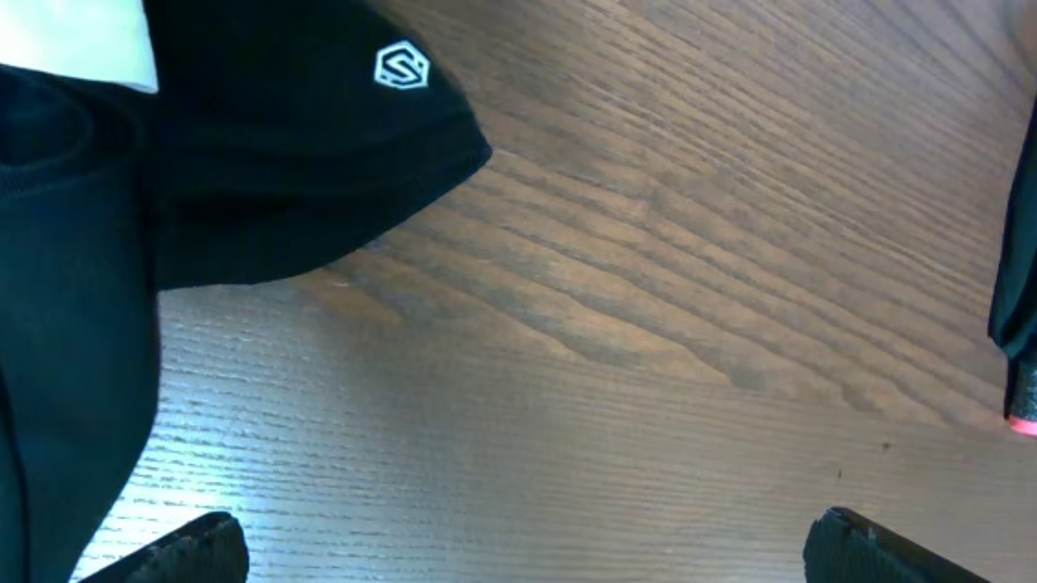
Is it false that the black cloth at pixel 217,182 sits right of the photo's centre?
yes
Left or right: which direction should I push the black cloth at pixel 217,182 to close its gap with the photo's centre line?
right
